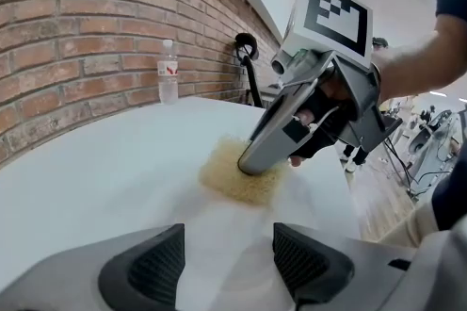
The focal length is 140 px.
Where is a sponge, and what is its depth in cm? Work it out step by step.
Position in the image: (221, 174)
Edges: (209, 155), (275, 189)
Apparent span = √((275 - 209)² + (189 - 155)²) = 74 px
True span ≈ 8.3 cm
Distance from the camera = focal length · true span / apparent span = 140 · 8.3 / 74 = 15.7 cm
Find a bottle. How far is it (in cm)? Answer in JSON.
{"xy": [169, 62], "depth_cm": 41.1}
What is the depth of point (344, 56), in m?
0.071
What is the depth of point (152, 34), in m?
0.370
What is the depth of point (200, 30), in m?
0.545
